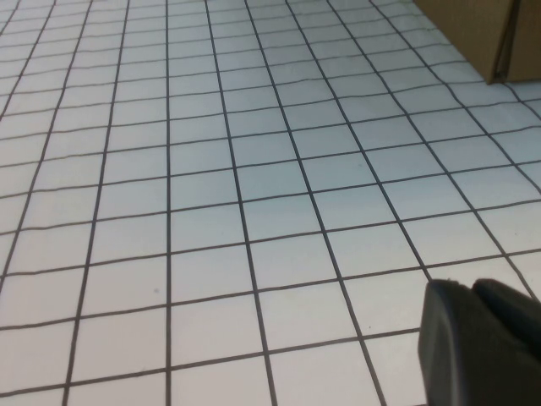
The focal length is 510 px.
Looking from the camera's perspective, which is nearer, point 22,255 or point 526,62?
point 22,255

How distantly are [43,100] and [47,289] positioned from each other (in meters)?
0.232

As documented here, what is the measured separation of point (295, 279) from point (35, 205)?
0.187m

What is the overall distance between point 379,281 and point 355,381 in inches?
2.44

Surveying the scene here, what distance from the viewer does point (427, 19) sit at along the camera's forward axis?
53.4cm

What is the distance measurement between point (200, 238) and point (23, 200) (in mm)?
134

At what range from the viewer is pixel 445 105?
40.9cm

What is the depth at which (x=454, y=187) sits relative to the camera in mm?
334

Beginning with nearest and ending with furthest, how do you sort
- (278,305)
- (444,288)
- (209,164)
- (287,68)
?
1. (444,288)
2. (278,305)
3. (209,164)
4. (287,68)

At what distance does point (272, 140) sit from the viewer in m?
0.387

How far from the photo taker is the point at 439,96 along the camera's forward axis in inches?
16.47

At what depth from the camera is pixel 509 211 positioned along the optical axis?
314 millimetres

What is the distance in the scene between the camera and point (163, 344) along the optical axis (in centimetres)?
25.9

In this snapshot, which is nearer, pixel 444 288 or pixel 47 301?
pixel 444 288

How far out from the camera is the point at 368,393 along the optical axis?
0.763 feet

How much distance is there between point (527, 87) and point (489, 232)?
0.180 meters

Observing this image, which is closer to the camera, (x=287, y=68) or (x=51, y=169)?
(x=51, y=169)

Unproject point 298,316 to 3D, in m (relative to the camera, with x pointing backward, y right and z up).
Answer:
(-0.266, 0.014, -0.056)

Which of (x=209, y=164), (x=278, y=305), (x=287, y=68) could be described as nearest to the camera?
(x=278, y=305)

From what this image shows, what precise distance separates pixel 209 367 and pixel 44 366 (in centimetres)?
8.2

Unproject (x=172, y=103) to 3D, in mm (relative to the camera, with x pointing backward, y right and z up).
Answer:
(-440, -85, 89)

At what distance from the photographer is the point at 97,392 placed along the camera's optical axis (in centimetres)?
24.2

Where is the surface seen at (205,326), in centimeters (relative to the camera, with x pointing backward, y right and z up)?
(-26.5, -3.4, -6.1)
